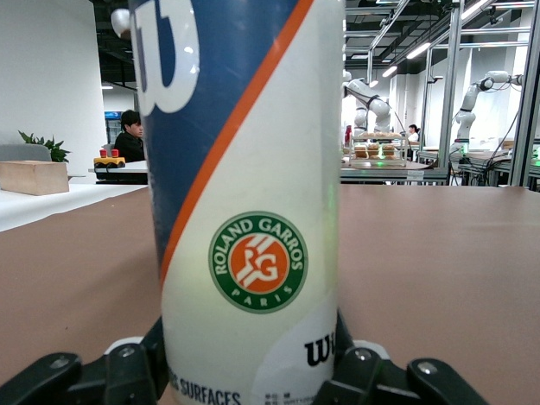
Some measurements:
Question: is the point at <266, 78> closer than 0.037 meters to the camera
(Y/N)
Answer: N

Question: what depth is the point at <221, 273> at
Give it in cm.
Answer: Somewhere near 10.3 centimeters.

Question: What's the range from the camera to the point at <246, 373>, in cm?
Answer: The camera is 11.0 centimeters from the point at <246, 373>.

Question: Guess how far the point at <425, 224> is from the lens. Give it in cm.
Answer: About 61.7 centimeters from the camera.

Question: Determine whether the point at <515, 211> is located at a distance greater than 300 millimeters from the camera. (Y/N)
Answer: Y

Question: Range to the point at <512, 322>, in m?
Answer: 0.285 meters.

